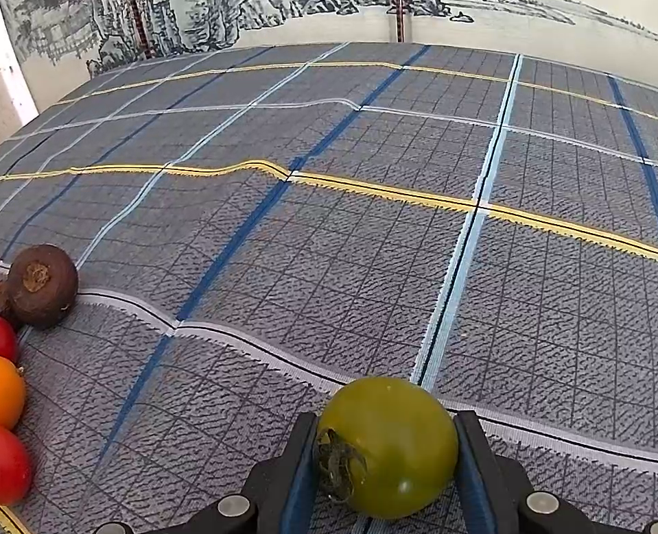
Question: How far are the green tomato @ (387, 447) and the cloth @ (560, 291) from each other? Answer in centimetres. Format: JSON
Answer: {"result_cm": 10.7}

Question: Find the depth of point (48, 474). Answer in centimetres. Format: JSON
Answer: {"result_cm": 12.3}

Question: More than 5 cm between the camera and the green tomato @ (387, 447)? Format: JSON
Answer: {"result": true}

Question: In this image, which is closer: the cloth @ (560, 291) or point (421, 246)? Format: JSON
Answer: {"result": "cloth @ (560, 291)"}

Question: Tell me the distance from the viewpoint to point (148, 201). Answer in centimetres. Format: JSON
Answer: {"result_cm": 24.7}

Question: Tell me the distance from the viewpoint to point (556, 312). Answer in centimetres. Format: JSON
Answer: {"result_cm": 14.6}

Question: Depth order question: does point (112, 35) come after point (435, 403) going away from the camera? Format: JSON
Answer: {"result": true}

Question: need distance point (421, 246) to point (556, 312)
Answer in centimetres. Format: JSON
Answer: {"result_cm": 6.5}

